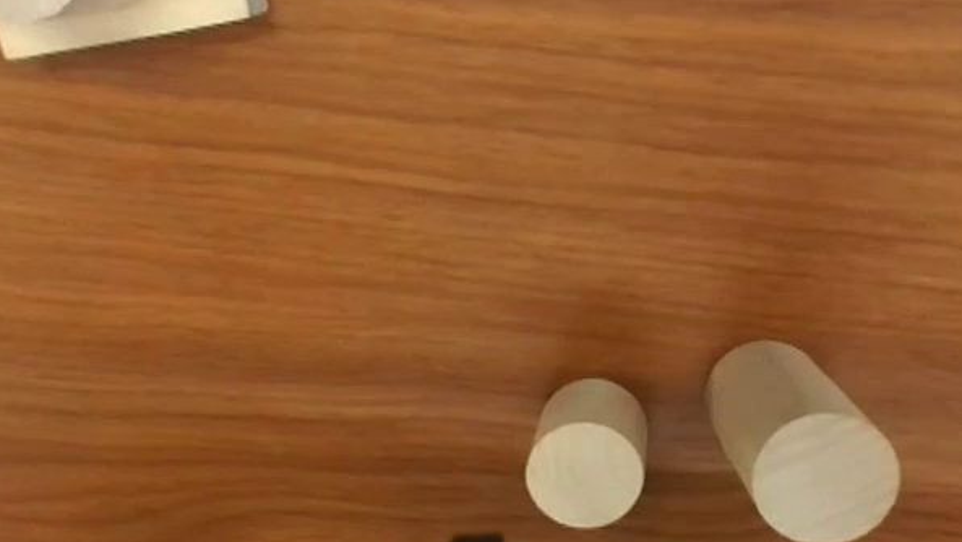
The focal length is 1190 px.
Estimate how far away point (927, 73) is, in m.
0.282
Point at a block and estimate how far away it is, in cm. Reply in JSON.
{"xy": [810, 453], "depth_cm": 21.8}
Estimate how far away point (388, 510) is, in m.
0.339
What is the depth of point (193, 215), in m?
0.310
